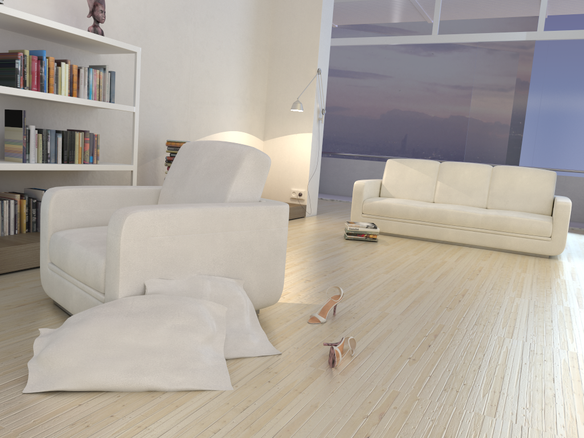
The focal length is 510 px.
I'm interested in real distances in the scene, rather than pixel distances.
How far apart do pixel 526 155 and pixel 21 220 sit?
699 centimetres

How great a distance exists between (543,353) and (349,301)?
103 cm

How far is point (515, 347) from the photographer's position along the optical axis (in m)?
2.38

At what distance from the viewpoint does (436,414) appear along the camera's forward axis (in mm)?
1690

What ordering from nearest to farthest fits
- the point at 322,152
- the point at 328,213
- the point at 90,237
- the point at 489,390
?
the point at 489,390 < the point at 90,237 < the point at 328,213 < the point at 322,152

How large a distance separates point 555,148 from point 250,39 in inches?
188

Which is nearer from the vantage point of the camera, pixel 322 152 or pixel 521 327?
pixel 521 327

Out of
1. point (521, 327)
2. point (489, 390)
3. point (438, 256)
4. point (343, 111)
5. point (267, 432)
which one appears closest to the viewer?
point (267, 432)

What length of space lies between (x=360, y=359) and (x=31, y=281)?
6.30 ft

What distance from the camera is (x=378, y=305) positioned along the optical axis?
9.49 ft

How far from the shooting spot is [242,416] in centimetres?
158

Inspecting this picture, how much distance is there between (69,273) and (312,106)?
467 cm

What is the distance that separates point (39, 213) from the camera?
135 inches

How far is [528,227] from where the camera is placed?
4.89 m

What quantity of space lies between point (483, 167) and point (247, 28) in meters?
3.23

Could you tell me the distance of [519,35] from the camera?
7595mm

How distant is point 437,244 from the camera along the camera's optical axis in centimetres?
518

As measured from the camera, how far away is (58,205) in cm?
246

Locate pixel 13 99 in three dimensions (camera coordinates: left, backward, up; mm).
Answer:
(1977, -3596, 850)

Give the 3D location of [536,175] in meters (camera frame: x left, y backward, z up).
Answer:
(-2.62, -5.42, 0.46)

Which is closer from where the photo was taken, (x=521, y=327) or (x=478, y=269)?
(x=521, y=327)

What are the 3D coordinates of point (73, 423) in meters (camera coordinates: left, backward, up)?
(0.64, -1.48, -0.60)

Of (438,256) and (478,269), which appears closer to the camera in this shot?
(478,269)
